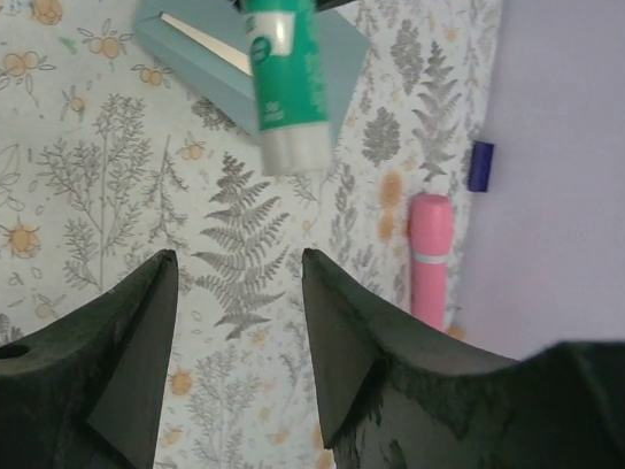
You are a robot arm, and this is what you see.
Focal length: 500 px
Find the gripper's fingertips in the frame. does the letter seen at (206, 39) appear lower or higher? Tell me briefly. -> The letter seen at (206, 39) is higher in the frame.
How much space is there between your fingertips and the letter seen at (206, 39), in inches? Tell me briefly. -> 9.8 inches in a straight line.
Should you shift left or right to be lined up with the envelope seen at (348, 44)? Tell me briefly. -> Going by the photo, right.
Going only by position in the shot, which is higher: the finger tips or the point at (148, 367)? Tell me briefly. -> In the shot, the finger tips appear higher than the point at (148, 367).
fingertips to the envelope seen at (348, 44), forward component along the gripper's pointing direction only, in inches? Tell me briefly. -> 12.5 inches from the fingertips.
